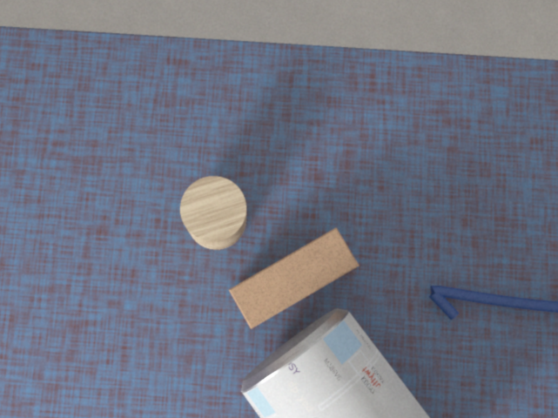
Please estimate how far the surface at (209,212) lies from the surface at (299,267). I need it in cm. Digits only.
6.1

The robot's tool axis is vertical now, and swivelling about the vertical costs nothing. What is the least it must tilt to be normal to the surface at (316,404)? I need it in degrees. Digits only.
13

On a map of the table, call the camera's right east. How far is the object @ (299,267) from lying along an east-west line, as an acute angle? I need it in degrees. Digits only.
30

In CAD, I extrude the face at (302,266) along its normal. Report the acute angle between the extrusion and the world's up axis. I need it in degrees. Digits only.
0

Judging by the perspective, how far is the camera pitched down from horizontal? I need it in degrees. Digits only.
80

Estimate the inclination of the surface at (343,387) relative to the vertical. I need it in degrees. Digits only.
79

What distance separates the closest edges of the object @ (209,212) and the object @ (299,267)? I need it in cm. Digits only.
2.5

